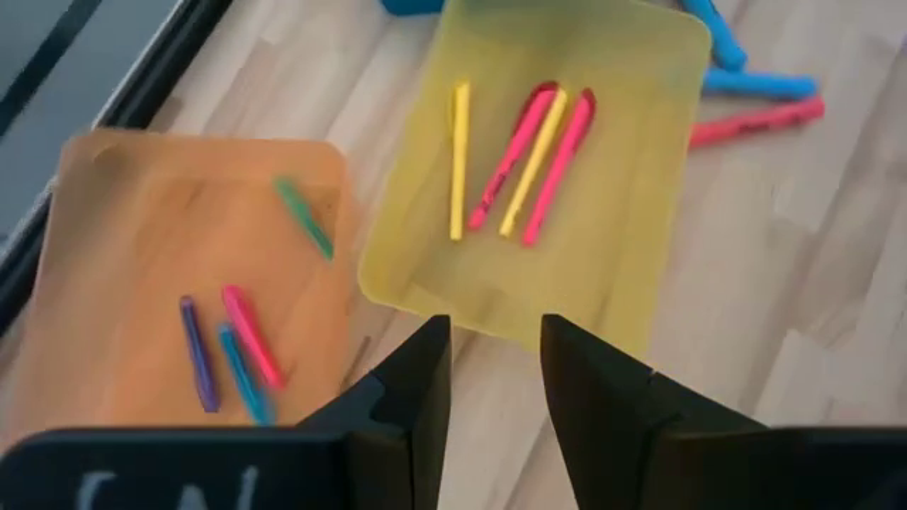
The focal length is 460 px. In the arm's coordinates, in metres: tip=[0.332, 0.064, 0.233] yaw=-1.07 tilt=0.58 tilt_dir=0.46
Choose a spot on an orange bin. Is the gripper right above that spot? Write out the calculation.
Orange bin: pixel (169, 269)
Going straight down, the gripper lands at: (465, 359)
Offset right in the picture ≈ -0.228 m
Offset up in the picture ≈ 0.068 m
Picture right, in the arm's axes = (cos(yaw), sin(yaw)) = (cos(-1.07), sin(-1.07)) = (0.480, -0.877)
Picture up, in the arm's axes = (-sin(yaw), cos(yaw)) = (0.877, 0.480)
Move = offset right * picture right + offset up * picture up = -0.228 * (0.480, -0.877) + 0.068 * (0.877, 0.480) = (-0.050, 0.233) m
Goal = tip + move = (0.332, 0.064) + (-0.050, 0.233) = (0.282, 0.297) m
Length of the move = sqrt((-0.050)^2 + 0.233^2) = 0.238 m
Lined up (within 0.02 m)? 0.238 >= 0.02, so no
